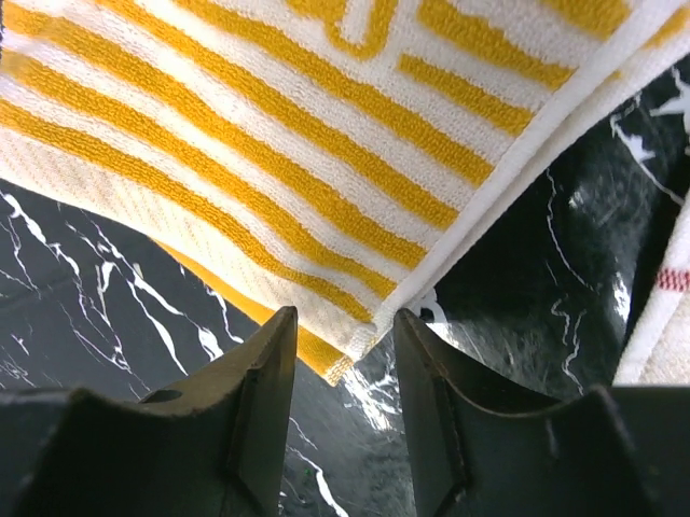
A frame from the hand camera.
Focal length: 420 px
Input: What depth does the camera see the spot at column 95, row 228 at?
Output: 19.5 cm.
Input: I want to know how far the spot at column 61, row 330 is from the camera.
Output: 24.2 cm.
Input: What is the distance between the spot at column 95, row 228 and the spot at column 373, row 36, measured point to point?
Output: 15.7 cm.
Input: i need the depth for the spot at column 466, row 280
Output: 13.9 cm.
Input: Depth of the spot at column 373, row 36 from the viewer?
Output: 11.1 cm.
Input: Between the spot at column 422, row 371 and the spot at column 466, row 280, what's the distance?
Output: 5.6 cm.
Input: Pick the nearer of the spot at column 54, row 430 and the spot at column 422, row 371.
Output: The spot at column 54, row 430.
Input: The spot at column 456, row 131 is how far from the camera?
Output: 11.5 cm.
